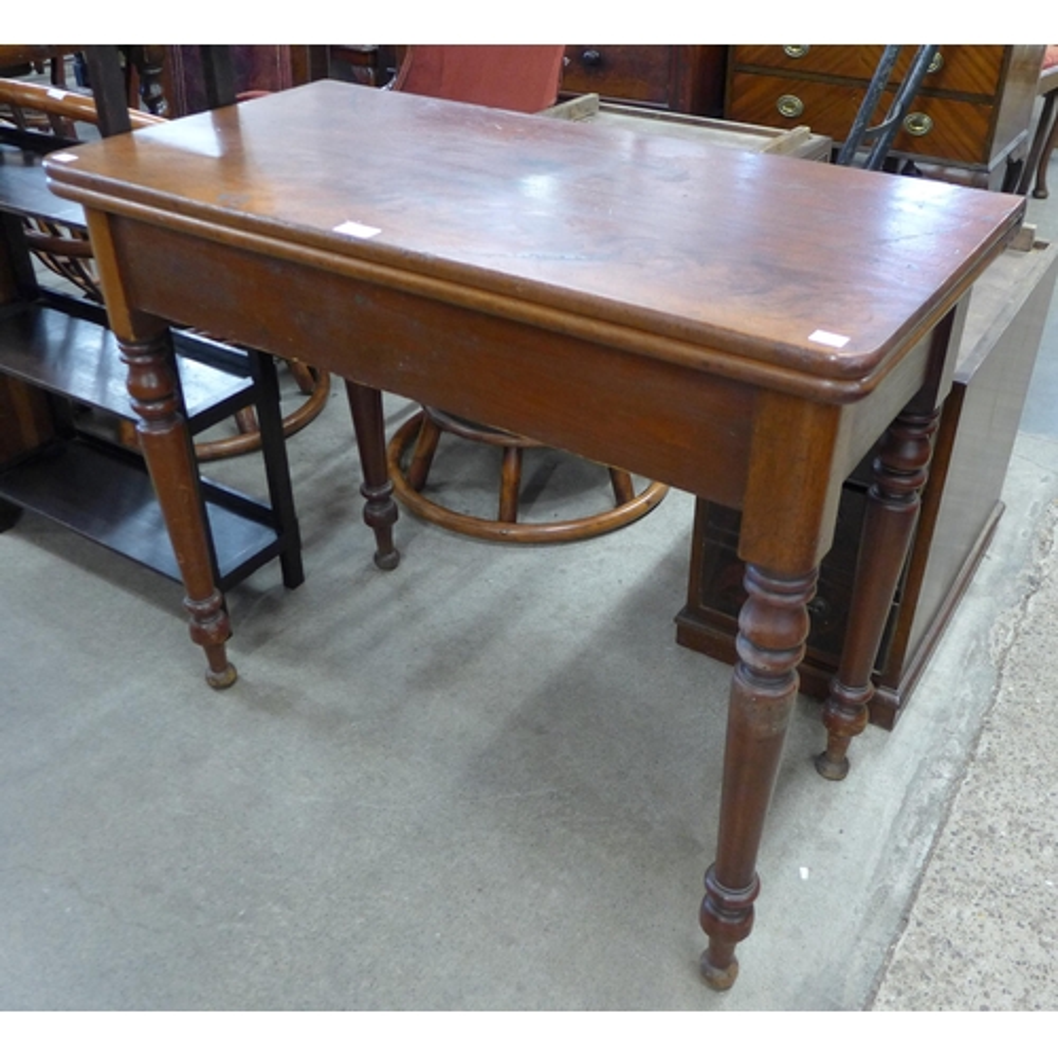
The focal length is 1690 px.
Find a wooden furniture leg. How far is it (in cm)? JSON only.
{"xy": [166, 451], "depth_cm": 203.8}
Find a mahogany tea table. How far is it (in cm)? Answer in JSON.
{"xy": [563, 343], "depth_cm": 158.3}
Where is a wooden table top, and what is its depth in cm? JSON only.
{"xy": [572, 225], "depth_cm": 168.4}
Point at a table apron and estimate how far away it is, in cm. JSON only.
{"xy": [455, 358], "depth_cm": 166.6}
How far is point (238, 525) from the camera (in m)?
2.412
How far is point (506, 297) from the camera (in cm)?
156.8
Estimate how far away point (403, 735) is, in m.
2.165
